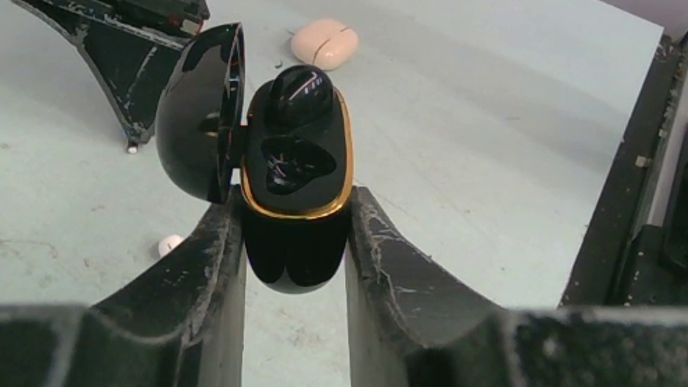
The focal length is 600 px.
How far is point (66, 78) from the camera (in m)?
0.419
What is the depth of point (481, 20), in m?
0.581
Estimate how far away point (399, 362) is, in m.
0.064
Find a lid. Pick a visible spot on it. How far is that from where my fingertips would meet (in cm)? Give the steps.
Where the fingertips would meet: at (303, 198), depth ≈ 14.9 cm
Lid: at (199, 107), depth ≈ 11.3 cm
Forward = object depth - fingertip depth = 11.3 - 14.9 = -3.6 cm
Right of the fingertips ≈ -1.9 cm
Down from the fingertips ≈ -2.1 cm
Distance = √(forward² + right² + down²) = √((-3.6)² + (-1.9)² + (-2.1)²) = 4.6 cm
